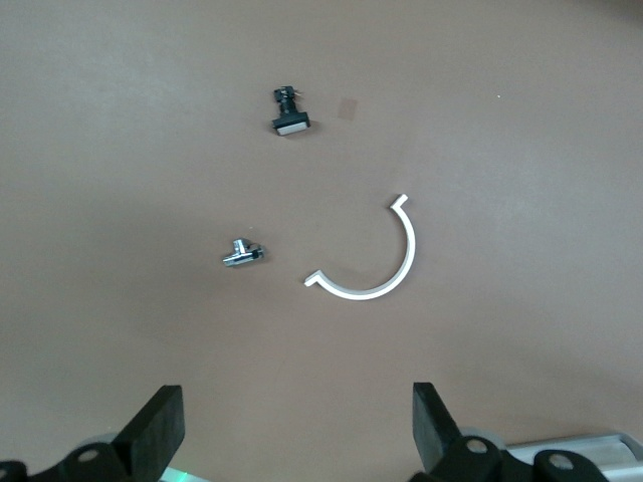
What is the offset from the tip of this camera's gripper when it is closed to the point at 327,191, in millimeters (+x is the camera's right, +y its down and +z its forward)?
(14, -142, 411)

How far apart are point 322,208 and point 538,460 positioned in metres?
0.49

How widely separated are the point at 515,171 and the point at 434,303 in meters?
0.23

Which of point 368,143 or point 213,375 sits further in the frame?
point 213,375

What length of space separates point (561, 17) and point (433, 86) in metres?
0.20

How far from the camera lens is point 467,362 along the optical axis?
23.74 inches

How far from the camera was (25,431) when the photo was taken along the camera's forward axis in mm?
640

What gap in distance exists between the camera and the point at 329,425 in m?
0.62

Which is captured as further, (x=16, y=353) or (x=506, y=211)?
(x=16, y=353)

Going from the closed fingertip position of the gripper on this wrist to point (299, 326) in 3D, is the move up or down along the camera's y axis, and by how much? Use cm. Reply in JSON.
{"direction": "down", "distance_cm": 6.4}

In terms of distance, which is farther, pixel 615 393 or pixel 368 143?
pixel 615 393

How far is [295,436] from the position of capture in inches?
24.73

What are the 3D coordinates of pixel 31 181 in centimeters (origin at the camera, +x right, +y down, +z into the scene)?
(-44.6, -9.8, 58.8)

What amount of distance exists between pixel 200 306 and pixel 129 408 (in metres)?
0.21

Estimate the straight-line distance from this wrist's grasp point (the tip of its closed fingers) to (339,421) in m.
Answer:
0.51

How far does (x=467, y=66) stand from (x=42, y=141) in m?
0.63

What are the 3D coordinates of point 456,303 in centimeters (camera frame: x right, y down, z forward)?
(20.1, 8.9, 59.2)

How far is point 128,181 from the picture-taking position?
0.58 m

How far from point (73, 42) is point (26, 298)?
1.304 feet

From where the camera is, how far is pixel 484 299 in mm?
589

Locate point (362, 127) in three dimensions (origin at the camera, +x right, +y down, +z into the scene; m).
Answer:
(0.054, -0.171, 0.562)

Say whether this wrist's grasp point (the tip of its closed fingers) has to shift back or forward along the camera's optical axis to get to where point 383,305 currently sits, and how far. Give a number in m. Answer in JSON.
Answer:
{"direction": "forward", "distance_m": 0.431}

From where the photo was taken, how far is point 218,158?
0.57 meters

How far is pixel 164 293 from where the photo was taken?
23.75 inches

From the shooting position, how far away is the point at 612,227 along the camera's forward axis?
0.57m
